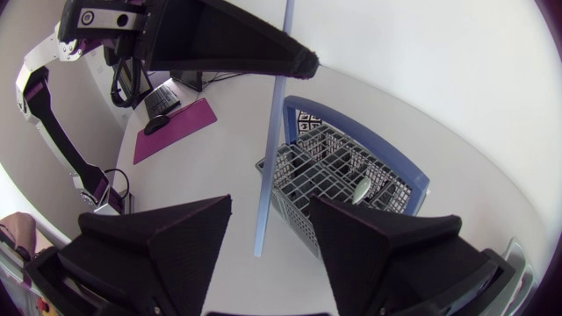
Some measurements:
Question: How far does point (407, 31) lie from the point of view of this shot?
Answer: The depth is 41.8 cm.

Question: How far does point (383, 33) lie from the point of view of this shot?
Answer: The depth is 50.6 cm.

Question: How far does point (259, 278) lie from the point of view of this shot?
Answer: The depth is 27.9 cm.

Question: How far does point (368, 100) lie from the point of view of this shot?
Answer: The depth is 59.6 cm.

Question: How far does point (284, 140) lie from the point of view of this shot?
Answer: The depth is 52.1 cm.

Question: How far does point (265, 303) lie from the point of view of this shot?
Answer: The depth is 24.5 cm.

